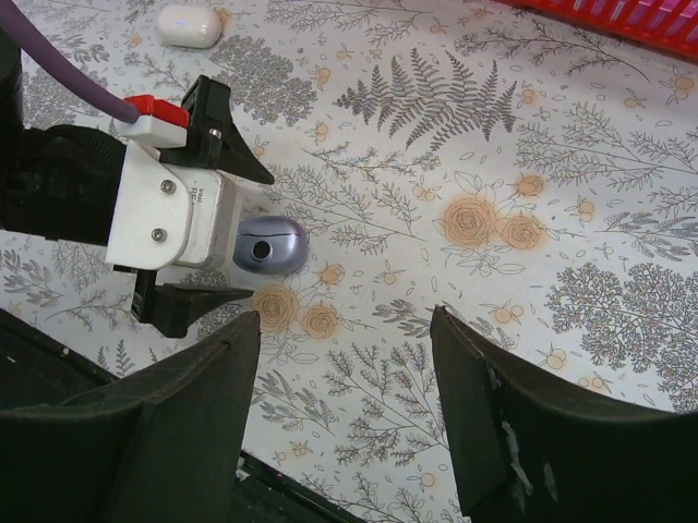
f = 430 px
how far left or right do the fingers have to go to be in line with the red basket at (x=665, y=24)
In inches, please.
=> right by 9.3 in
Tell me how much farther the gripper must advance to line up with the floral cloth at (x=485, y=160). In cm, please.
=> 21.1 cm
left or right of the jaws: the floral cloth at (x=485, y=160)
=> right
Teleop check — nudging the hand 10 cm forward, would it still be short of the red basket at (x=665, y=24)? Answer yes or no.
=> yes
